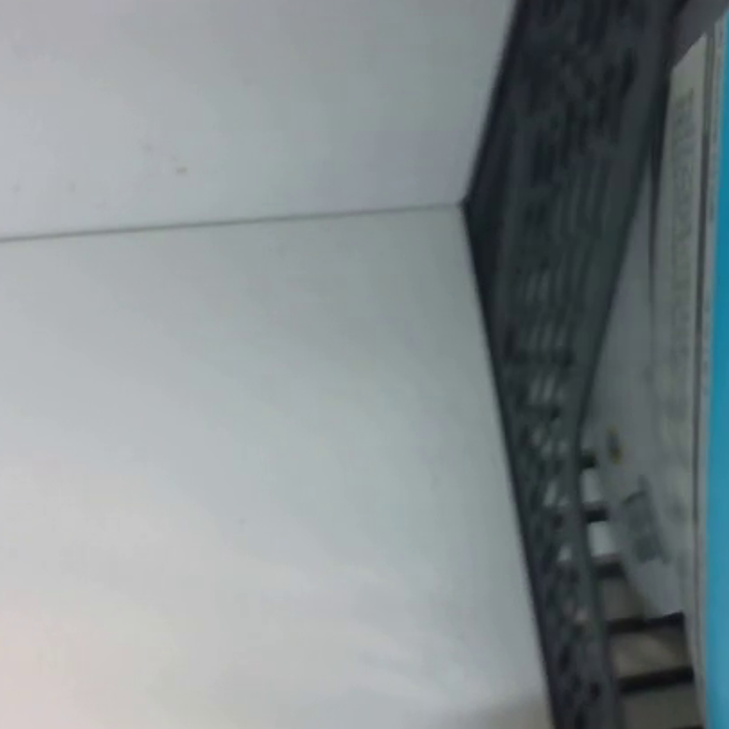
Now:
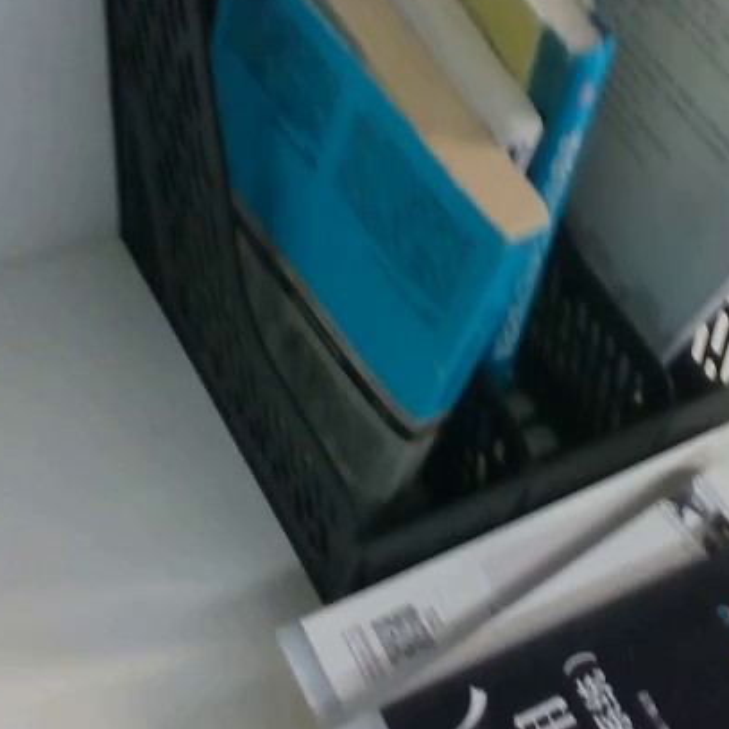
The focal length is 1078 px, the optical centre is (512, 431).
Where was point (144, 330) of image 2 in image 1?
[460, 352]
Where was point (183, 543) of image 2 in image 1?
[430, 629]
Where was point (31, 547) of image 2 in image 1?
[280, 587]
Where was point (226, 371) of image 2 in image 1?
[532, 468]
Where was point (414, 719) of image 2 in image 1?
out of view
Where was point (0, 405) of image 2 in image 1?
[293, 407]
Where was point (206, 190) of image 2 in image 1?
[581, 327]
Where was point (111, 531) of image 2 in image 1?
[363, 592]
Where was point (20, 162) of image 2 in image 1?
[386, 151]
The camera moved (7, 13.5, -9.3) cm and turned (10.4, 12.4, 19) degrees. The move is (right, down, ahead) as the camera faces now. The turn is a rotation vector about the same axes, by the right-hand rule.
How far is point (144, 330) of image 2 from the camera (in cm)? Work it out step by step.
In image 1: (460, 352)
Lens distortion: small
Without the rotation = (460, 352) rotated by (-10.4, -12.4, -19) degrees = (232, 608)
Disparity in y = 608 - 330 = 278 px
Pixels from centre = 608 - 431 = 177 px
Depth = (focal length · move down - pixels from centre · move ahead) / disparity = (1078 · 13.5 - 177 · (-9.3)) / 278 = (14553 - (-1646.1)) / 278 = 16199.1 / 278 = 58.3 cm
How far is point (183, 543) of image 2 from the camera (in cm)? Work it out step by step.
In image 1: (430, 629)
Lens distortion: small
Without the rotation = (430, 629) rotated by (-10.4, -12.4, -19) degrees = (291, 907)
Disparity in y = 907 - 543 = 364 px
Pixels from centre = 907 - 431 = 476 px
Depth = (focal length · move down - pixels from centre · move ahead) / disparity = (1078 · 13.5 - 476 · (-9.3)) / 364 = (14553 - (-4426.8)) / 364 = 18979.8 / 364 = 52.1 cm
